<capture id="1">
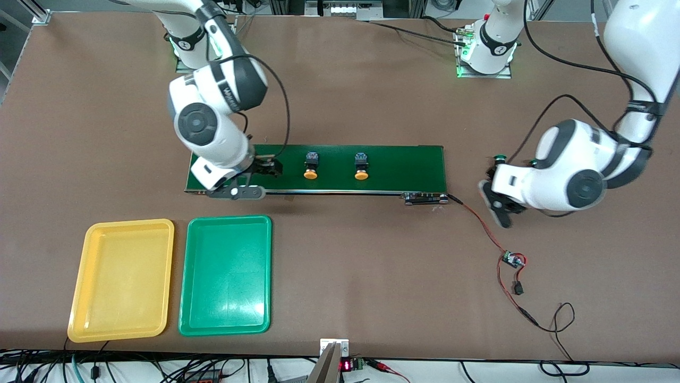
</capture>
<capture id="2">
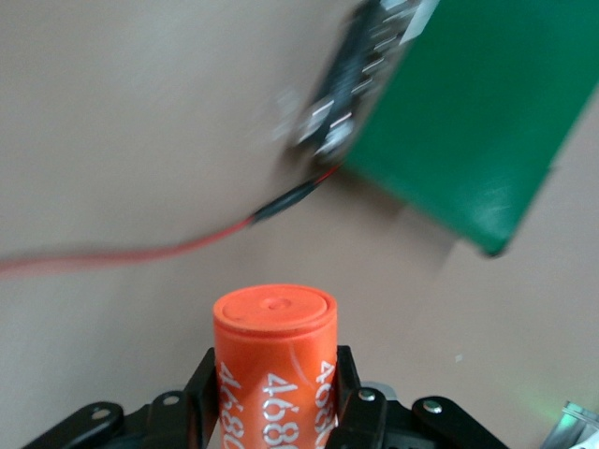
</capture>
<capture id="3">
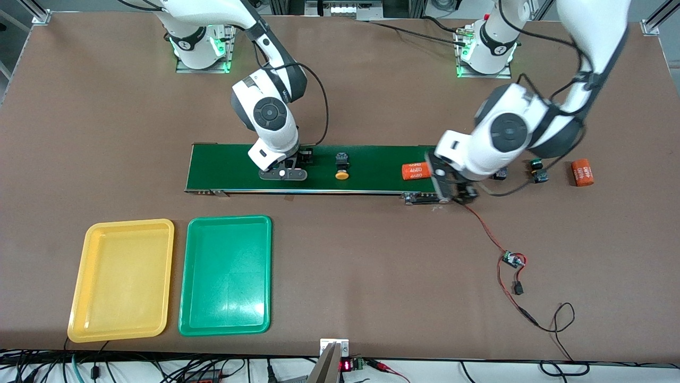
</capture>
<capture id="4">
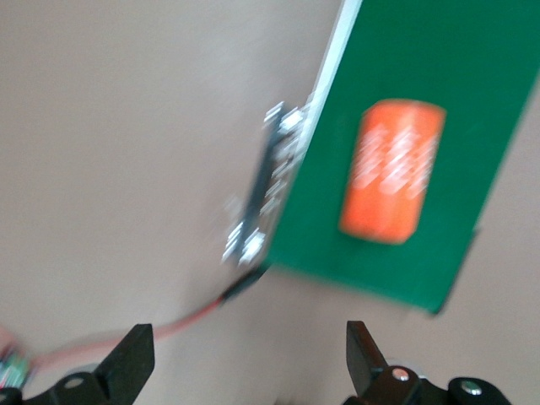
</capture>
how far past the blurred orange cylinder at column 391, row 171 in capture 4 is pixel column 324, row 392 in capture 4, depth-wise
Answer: Approx. 122 millimetres
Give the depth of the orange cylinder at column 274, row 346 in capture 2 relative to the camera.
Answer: Approx. 113 millimetres
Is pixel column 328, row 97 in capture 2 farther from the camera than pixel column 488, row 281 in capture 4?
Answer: No
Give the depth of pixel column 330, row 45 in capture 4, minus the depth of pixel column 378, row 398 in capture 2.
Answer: 176 millimetres
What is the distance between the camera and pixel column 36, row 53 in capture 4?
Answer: Approx. 273 millimetres
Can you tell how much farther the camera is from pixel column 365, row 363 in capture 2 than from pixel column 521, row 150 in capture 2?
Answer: Approx. 90 millimetres
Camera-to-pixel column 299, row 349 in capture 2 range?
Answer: Approx. 115 millimetres
